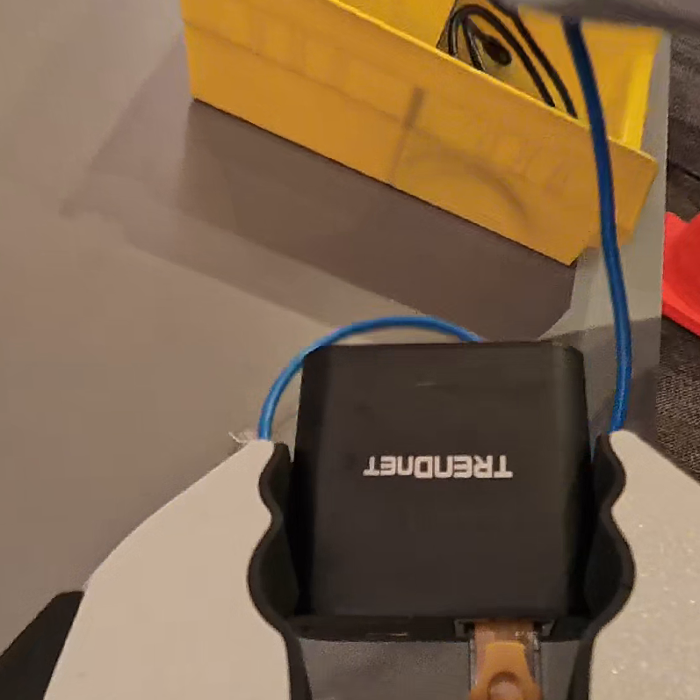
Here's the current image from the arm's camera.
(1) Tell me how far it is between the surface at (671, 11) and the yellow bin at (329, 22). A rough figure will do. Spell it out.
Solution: Twenty-six centimetres.
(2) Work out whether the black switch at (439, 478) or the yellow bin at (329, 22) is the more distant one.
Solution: The yellow bin.
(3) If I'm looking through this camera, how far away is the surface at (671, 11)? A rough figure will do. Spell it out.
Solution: Eighteen centimetres.
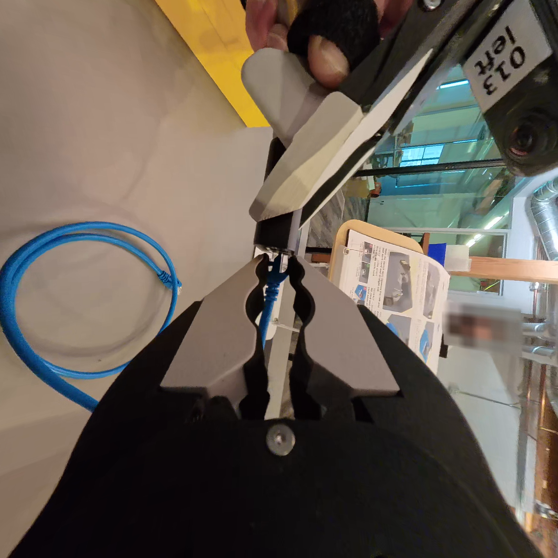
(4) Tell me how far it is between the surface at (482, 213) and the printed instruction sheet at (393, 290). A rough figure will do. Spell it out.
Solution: Five hundred twenty-five centimetres.
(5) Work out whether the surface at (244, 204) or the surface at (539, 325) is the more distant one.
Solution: The surface at (539, 325).
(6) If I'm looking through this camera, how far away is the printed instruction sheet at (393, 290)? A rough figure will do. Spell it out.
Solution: Forty-nine centimetres.
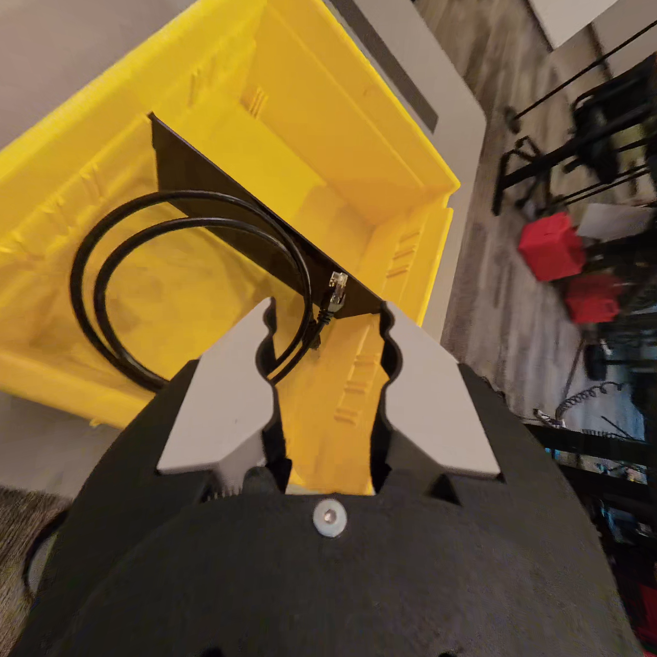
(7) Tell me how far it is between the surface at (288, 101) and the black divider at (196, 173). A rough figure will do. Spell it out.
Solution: Fourteen centimetres.
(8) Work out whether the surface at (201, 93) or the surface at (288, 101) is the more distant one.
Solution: The surface at (288, 101).
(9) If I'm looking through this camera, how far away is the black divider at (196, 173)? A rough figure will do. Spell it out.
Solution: Seventeen centimetres.
